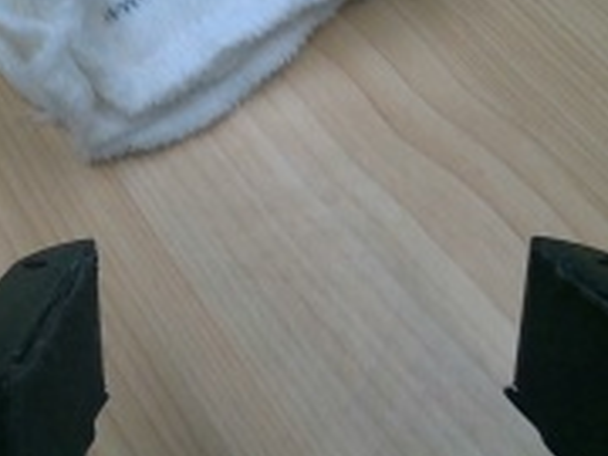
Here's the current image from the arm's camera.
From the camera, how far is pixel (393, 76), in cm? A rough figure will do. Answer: 20 centimeters or so.
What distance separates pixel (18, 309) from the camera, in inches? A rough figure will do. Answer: Maybe 3 inches.
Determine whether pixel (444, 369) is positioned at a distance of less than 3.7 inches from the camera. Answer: no
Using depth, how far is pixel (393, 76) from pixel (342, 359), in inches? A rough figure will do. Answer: Roughly 3 inches.
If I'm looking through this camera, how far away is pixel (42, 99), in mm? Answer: Estimated at 168 millimeters.
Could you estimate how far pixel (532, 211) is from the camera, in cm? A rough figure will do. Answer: Approximately 19 centimeters.
